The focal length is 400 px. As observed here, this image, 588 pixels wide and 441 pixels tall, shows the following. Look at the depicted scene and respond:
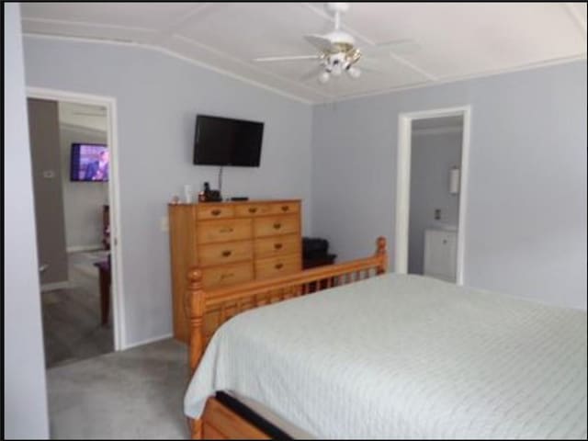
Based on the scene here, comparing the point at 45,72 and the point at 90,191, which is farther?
the point at 90,191

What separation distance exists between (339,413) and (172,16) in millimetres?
2537

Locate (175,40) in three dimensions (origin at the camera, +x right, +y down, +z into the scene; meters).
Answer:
(-0.92, -1.39, 3.10)

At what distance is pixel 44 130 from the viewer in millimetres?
4648

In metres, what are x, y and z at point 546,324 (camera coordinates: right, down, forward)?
(1.11, 0.46, 1.78)

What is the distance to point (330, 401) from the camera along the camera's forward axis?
1.36 m

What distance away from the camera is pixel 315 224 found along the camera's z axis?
476 centimetres

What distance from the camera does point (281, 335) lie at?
167 cm

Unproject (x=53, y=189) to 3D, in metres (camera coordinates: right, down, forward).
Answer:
(-2.88, -0.37, 4.82)

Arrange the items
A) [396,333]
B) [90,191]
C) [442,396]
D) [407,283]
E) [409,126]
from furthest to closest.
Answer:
[90,191]
[409,126]
[407,283]
[396,333]
[442,396]

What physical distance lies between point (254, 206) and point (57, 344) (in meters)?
1.97

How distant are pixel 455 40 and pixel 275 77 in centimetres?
171

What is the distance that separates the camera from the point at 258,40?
293 cm

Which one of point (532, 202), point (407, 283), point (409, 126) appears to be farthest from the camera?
point (409, 126)

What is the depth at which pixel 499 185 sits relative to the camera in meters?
3.22

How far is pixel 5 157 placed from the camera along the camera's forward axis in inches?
55.1

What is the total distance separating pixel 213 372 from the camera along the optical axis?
1850mm

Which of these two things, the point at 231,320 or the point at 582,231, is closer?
the point at 231,320

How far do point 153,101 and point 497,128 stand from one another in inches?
110

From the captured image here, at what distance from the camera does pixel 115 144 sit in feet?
10.3

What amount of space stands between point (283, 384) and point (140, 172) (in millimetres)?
2379

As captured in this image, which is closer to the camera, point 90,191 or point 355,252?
point 355,252

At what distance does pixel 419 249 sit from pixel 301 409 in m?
4.37
